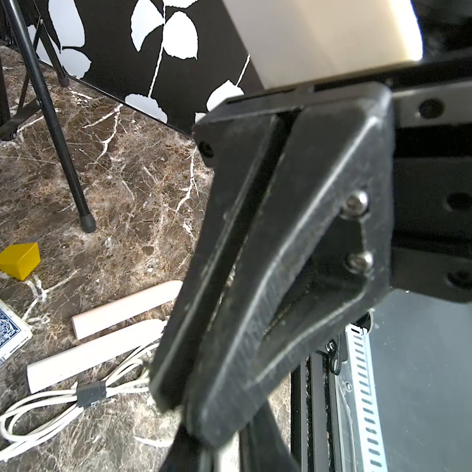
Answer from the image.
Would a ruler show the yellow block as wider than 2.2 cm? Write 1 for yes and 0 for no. 1
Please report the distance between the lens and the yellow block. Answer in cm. around 30.0 cm
